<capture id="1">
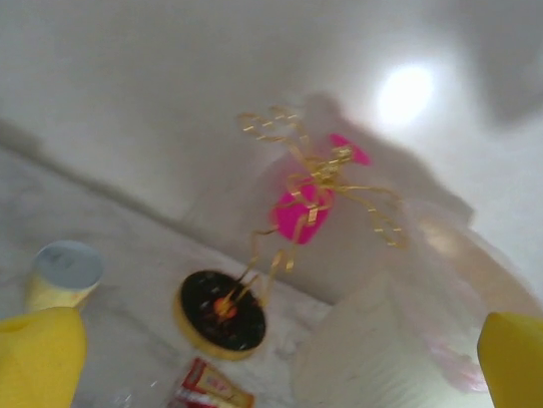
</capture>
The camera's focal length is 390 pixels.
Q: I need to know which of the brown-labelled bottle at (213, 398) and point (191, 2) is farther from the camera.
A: Point (191, 2)
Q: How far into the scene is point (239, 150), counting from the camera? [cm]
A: 65.1 centimeters
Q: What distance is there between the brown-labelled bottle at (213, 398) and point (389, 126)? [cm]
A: 46.5 centimeters
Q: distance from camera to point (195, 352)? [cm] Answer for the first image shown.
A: 54.4 centimeters
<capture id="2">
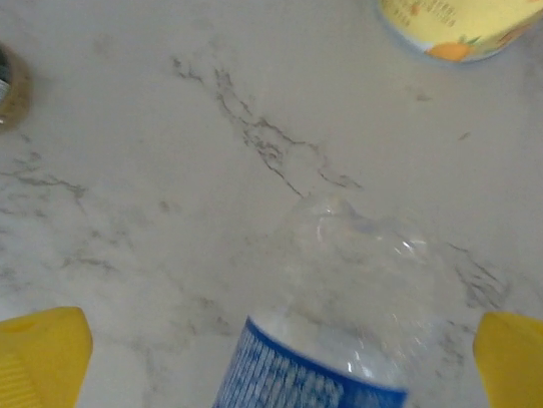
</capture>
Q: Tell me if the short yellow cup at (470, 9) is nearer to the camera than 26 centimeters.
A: Yes
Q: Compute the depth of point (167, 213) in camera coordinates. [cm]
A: 16.3 centimeters
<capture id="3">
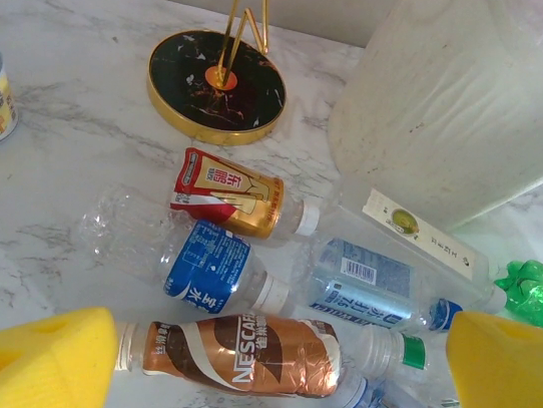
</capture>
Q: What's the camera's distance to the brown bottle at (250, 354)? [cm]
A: 26.3 centimeters
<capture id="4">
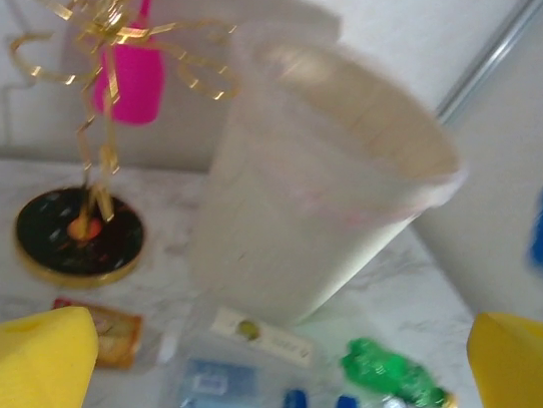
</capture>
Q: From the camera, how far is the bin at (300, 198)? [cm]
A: 35.9 centimeters
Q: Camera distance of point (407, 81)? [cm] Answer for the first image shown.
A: 58.6 centimeters
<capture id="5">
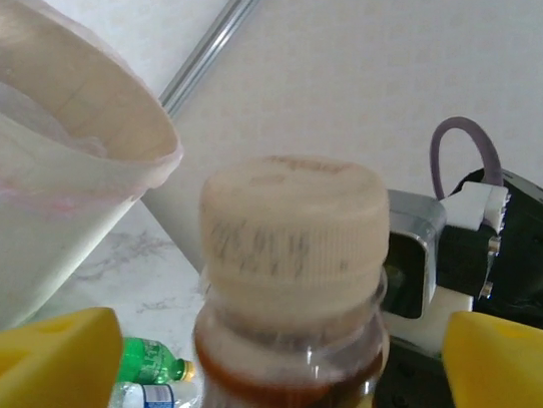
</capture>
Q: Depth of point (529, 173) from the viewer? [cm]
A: 58.7 centimeters
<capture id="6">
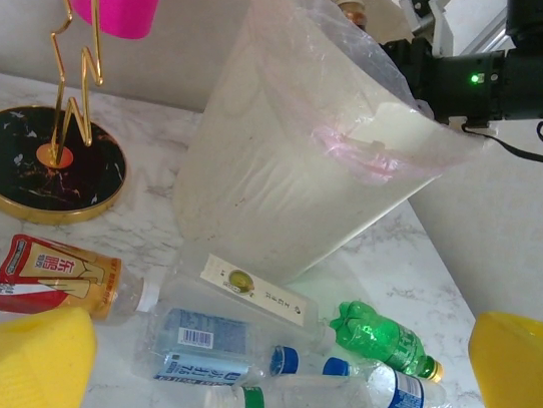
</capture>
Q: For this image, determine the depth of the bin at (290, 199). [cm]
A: 36.4 centimeters
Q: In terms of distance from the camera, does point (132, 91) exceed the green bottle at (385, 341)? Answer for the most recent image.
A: Yes
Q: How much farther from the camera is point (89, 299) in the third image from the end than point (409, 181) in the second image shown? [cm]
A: 29.4 centimeters
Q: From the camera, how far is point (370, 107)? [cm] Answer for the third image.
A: 38.3 centimeters
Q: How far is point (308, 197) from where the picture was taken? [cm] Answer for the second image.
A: 16.7 centimeters
